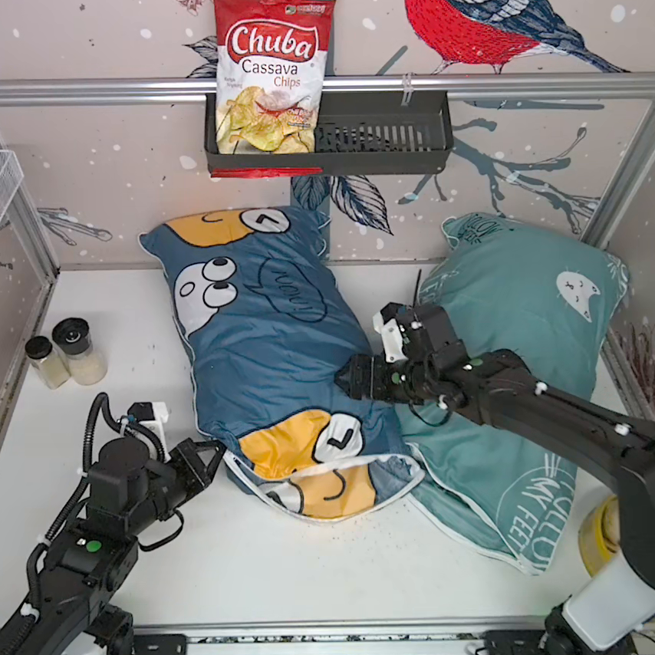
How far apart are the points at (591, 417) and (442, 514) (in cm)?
39.3
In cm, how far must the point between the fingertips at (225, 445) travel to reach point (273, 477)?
8.9
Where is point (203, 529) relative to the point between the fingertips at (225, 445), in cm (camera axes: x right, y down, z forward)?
-4.2, 14.7, 6.0
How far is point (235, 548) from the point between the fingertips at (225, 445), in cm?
17.3
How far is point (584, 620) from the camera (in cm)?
62.7
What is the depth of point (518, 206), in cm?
117.8
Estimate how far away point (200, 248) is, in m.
1.06
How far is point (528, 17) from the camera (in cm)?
89.7
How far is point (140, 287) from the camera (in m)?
1.24
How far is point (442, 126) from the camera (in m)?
0.94
